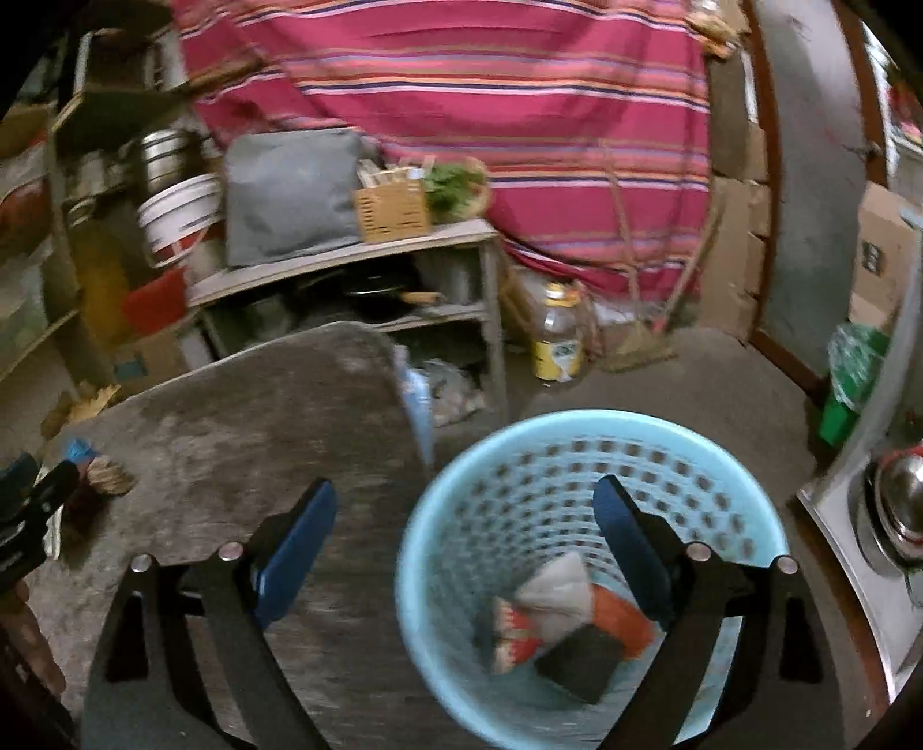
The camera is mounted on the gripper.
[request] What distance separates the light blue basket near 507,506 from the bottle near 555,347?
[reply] 31.6 inches.
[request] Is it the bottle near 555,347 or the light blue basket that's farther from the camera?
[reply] The bottle.
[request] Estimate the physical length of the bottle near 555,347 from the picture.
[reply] 12.0 inches.
